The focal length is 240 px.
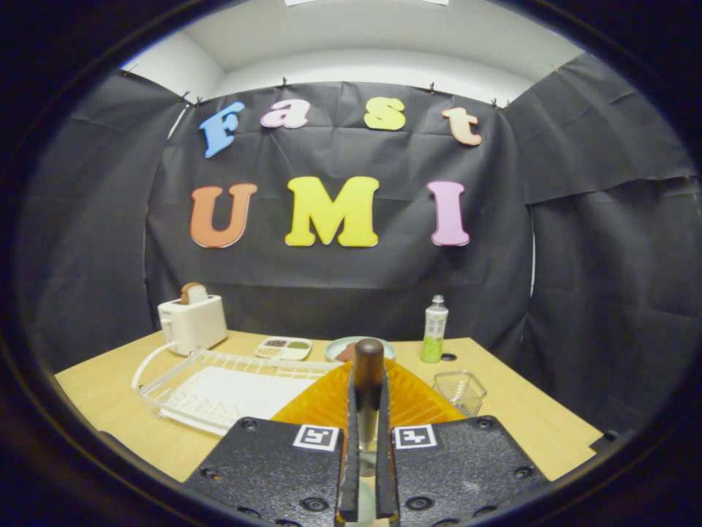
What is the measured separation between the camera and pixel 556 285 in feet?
2.07

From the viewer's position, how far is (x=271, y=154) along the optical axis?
79.3 centimetres

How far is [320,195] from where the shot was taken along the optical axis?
806 mm

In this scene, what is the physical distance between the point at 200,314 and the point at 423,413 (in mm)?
638

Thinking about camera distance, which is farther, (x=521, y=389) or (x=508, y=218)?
(x=508, y=218)

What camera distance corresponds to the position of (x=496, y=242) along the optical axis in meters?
0.82

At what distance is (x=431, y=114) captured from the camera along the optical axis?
81.3cm

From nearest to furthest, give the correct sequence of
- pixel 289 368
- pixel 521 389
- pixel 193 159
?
1. pixel 521 389
2. pixel 289 368
3. pixel 193 159

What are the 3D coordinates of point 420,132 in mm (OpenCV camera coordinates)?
(276, -639, 812)

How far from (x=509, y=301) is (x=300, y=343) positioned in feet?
2.69

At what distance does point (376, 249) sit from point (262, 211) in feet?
1.46

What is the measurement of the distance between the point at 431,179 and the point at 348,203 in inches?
13.39

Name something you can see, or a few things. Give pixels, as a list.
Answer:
- spoon [368, 366]
- desk [114, 395]
- orange plate [326, 402]

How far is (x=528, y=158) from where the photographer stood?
0.72 meters

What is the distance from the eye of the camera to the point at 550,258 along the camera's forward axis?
674 millimetres

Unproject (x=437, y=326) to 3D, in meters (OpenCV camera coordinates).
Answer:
(0.213, 0.178, 0.538)

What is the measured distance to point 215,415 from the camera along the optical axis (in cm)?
25.7

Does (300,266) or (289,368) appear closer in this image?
(289,368)
